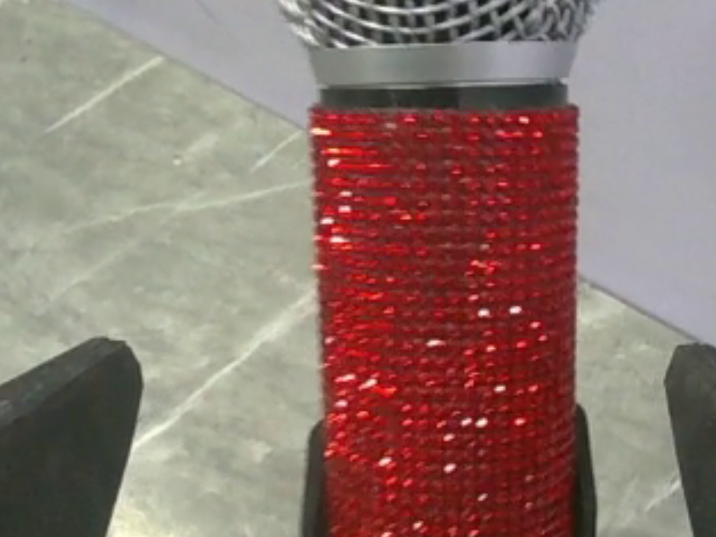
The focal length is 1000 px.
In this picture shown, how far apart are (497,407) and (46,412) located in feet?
0.19

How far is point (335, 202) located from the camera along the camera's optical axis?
0.14 metres

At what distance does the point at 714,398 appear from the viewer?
12.3 centimetres

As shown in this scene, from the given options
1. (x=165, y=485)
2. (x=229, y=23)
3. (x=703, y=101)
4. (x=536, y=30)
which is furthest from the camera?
(x=229, y=23)

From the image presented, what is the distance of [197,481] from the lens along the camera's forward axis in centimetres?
40.3

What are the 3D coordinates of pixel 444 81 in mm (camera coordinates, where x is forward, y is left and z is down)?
(130, -12, -25)

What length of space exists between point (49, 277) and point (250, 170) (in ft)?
0.33

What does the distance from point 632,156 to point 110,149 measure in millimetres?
245

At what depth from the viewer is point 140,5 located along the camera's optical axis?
472 mm

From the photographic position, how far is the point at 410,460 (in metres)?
0.14

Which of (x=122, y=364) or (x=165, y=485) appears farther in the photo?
(x=165, y=485)

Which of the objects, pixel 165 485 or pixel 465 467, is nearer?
pixel 465 467

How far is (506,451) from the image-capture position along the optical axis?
13.7 cm

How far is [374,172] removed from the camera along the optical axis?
0.437ft

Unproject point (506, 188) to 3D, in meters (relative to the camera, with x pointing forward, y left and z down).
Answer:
(0.131, -0.020, -0.011)

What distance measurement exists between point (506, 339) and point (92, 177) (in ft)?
1.18

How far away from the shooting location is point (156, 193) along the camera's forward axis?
456 mm

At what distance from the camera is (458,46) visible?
0.13 metres

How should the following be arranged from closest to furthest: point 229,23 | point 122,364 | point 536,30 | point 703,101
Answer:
point 536,30 → point 122,364 → point 703,101 → point 229,23

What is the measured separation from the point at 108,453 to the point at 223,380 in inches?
10.88

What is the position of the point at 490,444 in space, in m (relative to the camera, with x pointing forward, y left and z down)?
(0.136, -0.018, 0.024)

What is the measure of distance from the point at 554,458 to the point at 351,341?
3.4 cm

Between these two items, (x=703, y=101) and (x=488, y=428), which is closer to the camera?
(x=488, y=428)
